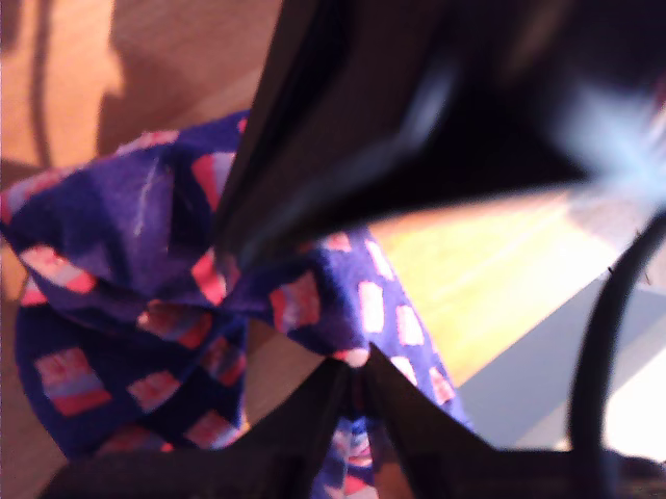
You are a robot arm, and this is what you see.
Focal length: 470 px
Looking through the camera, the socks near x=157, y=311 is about 157 mm away.
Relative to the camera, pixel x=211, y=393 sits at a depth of 183 mm.
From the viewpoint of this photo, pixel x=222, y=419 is 185 mm away.
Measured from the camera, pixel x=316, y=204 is 82 mm away.
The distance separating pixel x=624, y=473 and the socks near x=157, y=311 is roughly 140 mm.
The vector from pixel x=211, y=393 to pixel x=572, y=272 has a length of 191 mm.
